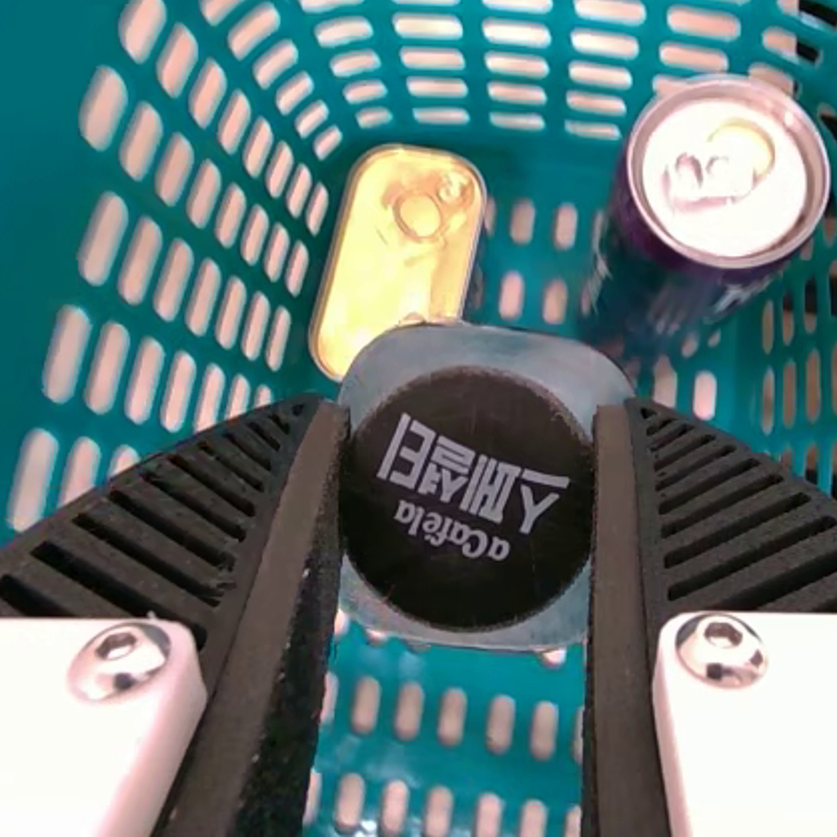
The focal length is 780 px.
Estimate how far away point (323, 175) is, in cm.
34.6
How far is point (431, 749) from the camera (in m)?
0.32
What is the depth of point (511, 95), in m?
0.34
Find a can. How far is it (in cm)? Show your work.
Location: (719, 191)
Edges: (611, 194), (796, 253)
Apparent span = √((796 − 611)² + (253 − 194)²) = 194 px
Real span ≈ 5.2 cm
Distance from the camera = focal length × real span / apparent span = 780 × 5.2 / 194 = 20.9 cm
